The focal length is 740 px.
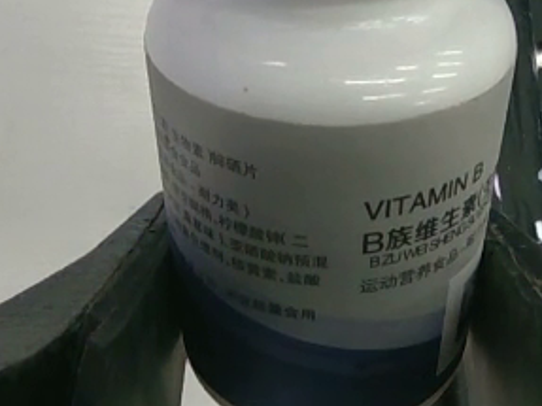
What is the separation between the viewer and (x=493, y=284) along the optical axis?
0.107 m

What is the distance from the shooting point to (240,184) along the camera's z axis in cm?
9.1

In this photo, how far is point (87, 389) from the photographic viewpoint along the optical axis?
88mm

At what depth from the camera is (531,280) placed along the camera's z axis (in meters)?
0.096

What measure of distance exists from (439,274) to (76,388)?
0.158ft

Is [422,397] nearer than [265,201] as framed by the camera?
No

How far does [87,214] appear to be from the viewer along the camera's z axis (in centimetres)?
34.4

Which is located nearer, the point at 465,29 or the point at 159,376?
the point at 465,29

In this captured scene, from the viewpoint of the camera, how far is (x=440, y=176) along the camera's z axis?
0.090 m

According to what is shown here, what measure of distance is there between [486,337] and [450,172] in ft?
0.113

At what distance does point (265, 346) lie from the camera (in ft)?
0.350

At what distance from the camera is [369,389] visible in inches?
4.35

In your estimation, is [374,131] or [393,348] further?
[393,348]

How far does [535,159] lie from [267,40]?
0.331 meters

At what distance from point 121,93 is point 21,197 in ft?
0.211

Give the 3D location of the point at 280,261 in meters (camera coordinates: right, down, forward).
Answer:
(0.001, 0.007, 0.096)

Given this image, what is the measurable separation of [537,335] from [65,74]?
305 millimetres

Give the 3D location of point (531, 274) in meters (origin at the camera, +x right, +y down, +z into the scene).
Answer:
(0.035, 0.010, 0.098)

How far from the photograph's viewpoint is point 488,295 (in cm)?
11.0

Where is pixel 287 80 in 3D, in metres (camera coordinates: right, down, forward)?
(0.002, -0.014, 0.082)
